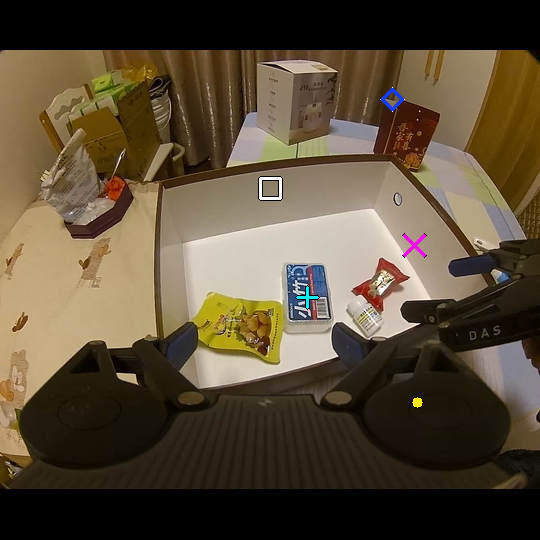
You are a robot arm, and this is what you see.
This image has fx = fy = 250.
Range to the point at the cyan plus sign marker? 28.5 cm
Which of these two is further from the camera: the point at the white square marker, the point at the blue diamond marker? the point at the blue diamond marker
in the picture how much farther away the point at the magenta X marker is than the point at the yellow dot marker 28.3 cm
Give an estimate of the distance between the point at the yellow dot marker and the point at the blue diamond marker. 169.0 cm
